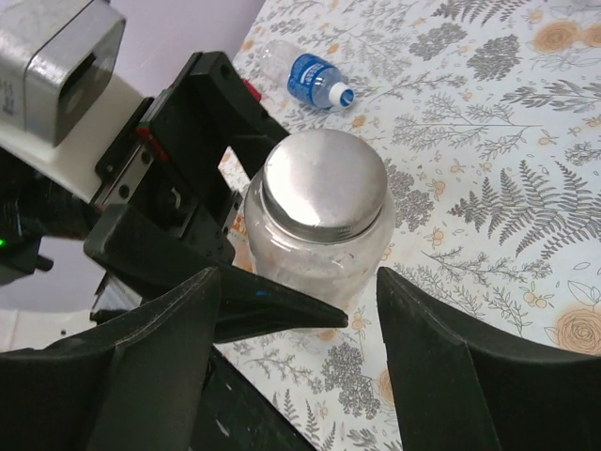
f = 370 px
A gripper starting at the camera moves straight at a fixed speed. Which of the blue-labelled bottle at (312, 79) or the silver cap at (324, 176) takes more time to reach?
the blue-labelled bottle

Which of the silver cap at (324, 176) or the blue-labelled bottle at (312, 79) could a straight wire from the camera reach only using the longer length?
the blue-labelled bottle

